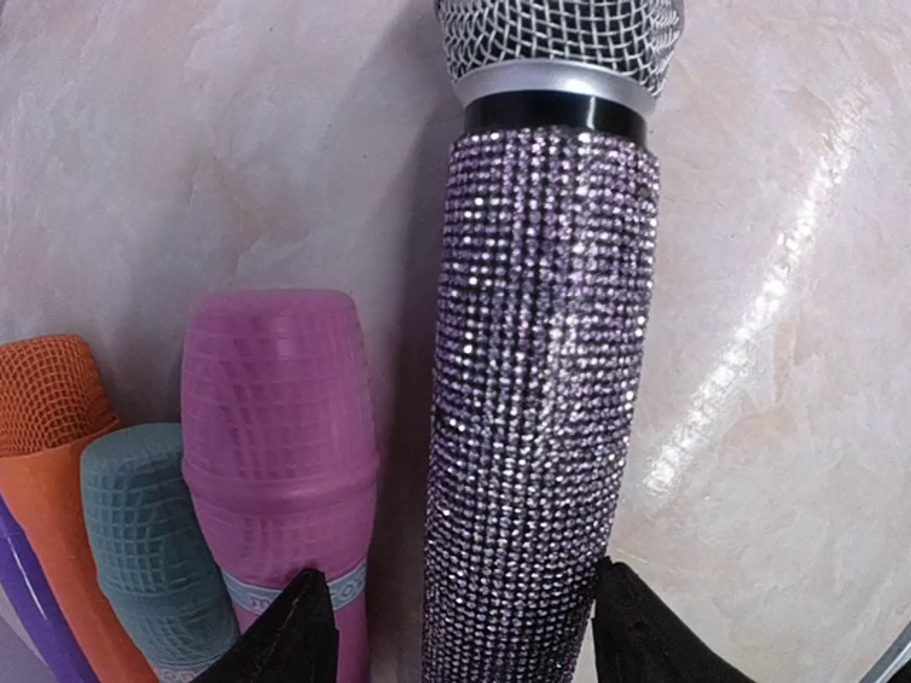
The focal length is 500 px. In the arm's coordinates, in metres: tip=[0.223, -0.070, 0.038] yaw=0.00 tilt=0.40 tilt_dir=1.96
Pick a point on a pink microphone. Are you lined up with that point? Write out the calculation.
Pink microphone: at (278, 413)
Where the gripper would land: (463, 591)
Error right in the image ≈ -0.032 m
Error up in the image ≈ 0.039 m
Image right, in the arm's axes = (cos(yaw), sin(yaw)) = (cos(0.00), sin(0.00)) = (1.000, 0.000)
Image up, in the arm's axes = (-sin(yaw), cos(yaw)) = (0.000, 1.000)
Move = error right × image right + error up × image up = -0.032 × (1.000, 0.000) + 0.039 × (0.000, 1.000) = (-0.032, 0.039) m
Target = tip + move = (0.223, -0.070) + (-0.032, 0.039) = (0.191, -0.031) m
Length of the move = √((-0.032)² + 0.039²) = 0.050 m
Lined up (within 0.02 m)? 0.050 ≥ 0.02, so no
